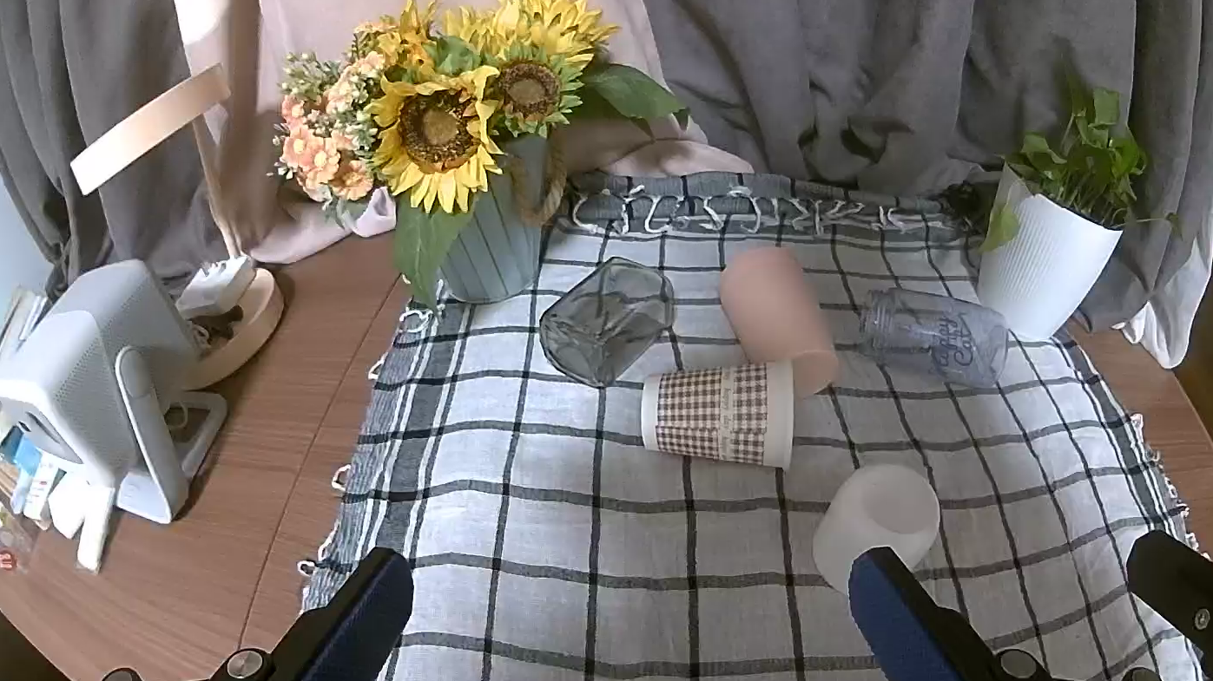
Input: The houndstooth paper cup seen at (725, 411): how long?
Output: 0.093 m
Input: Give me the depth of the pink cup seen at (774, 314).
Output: 0.372 m
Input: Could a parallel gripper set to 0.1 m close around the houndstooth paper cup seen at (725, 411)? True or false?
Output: True
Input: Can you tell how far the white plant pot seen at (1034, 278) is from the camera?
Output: 0.392 m
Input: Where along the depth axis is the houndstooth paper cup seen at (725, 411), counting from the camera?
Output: 0.316 m
